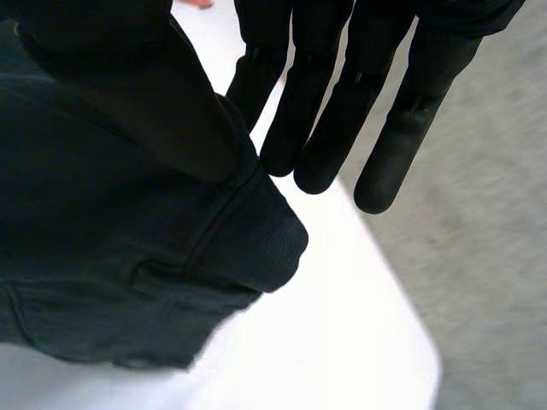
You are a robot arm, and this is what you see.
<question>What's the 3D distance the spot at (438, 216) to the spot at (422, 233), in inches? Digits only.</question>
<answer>1.9</answer>
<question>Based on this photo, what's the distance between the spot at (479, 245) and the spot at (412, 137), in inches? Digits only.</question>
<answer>24.5</answer>
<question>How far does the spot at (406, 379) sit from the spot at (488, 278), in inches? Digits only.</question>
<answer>9.8</answer>
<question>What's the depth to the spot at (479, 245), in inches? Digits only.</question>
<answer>24.7</answer>
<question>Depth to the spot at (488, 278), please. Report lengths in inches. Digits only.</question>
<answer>24.8</answer>
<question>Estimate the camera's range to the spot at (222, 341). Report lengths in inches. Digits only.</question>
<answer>13.8</answer>
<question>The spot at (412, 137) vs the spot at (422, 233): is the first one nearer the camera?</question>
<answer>yes</answer>
